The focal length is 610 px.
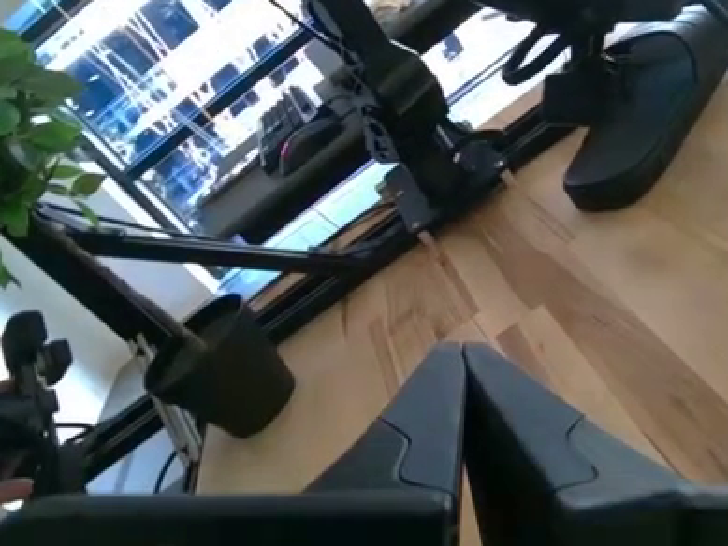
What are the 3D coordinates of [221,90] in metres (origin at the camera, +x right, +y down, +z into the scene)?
(-0.788, -1.021, 3.444)

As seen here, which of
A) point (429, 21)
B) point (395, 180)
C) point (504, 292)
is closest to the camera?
point (504, 292)

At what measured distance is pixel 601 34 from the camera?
44.7 cm

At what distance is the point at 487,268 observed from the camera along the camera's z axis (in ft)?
1.80

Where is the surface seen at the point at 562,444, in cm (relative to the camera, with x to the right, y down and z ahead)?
(2.2, 1.9, 6.7)

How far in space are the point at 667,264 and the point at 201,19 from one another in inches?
133.30

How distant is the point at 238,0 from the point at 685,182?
10.851 ft

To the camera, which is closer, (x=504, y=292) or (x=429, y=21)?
(x=504, y=292)

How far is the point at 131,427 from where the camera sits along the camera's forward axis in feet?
2.40

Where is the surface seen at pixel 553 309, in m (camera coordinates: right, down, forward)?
(0.143, 0.027, 0.449)

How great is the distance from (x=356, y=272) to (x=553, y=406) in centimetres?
60.7

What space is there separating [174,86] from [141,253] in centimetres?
305.7

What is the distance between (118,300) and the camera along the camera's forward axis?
2.125ft

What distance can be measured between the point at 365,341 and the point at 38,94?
0.33 metres

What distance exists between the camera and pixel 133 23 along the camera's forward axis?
326.1 centimetres

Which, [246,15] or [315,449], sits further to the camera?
[246,15]

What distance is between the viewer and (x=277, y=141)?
42.09 inches

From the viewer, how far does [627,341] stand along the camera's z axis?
14.97 inches

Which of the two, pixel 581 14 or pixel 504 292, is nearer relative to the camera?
pixel 581 14

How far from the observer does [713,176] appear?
1.447 ft

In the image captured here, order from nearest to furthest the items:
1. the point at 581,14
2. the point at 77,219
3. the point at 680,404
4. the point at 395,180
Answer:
the point at 680,404, the point at 581,14, the point at 77,219, the point at 395,180

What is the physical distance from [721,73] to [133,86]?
3.36m

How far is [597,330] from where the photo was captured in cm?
40.4
